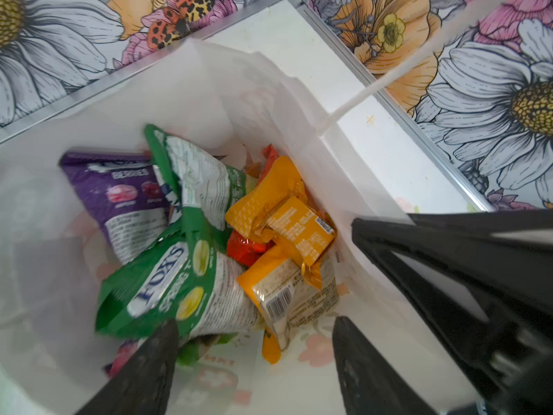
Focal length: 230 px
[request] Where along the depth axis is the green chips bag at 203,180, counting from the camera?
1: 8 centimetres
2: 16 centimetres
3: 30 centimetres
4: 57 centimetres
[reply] 2
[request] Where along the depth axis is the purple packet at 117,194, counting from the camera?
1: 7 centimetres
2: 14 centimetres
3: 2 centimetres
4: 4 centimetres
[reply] 2
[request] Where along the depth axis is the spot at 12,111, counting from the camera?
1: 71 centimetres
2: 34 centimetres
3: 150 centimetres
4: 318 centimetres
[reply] 2
